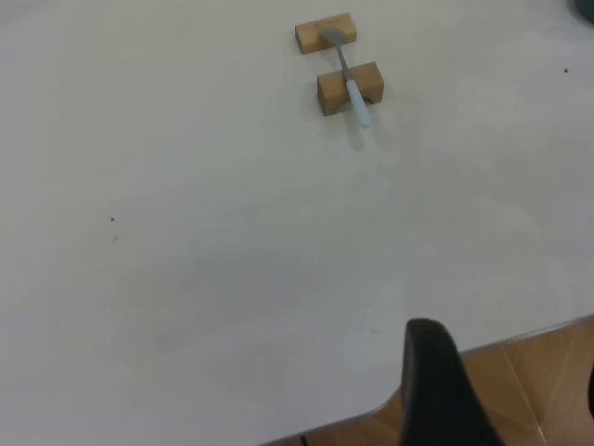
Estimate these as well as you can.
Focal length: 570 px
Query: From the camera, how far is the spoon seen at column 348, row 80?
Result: approximately 56 centimetres
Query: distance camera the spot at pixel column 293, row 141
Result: approximately 57 centimetres
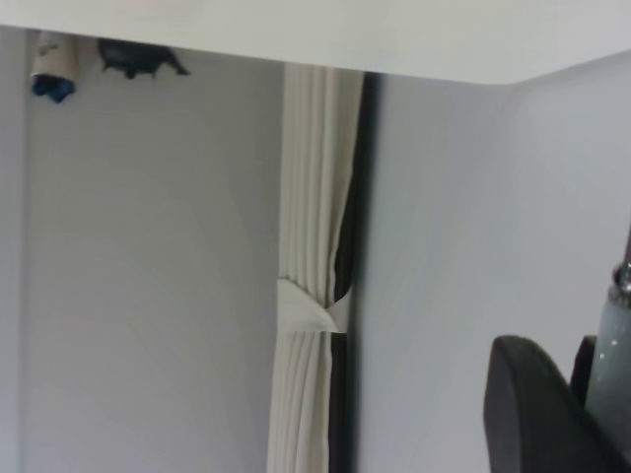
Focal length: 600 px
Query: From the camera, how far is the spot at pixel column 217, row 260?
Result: approximately 152 centimetres
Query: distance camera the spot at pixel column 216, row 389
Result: approximately 156 centimetres
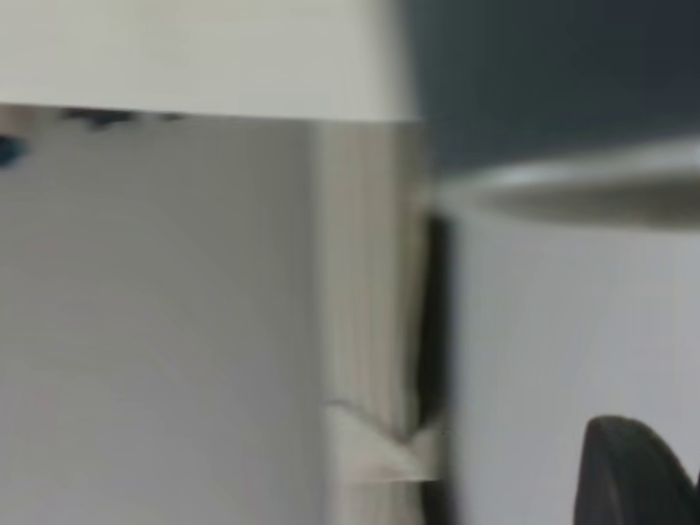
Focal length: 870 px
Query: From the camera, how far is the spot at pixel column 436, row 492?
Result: approximately 127 centimetres
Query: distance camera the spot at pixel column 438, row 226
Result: approximately 123 centimetres
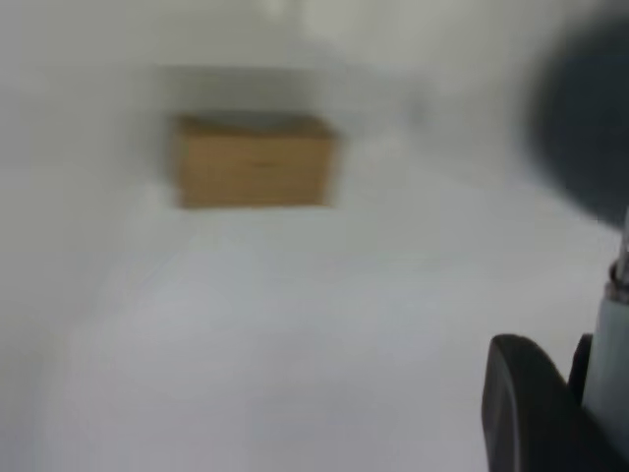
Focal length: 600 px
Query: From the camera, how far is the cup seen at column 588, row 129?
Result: approximately 29 centimetres
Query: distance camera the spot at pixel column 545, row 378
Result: approximately 11 centimetres
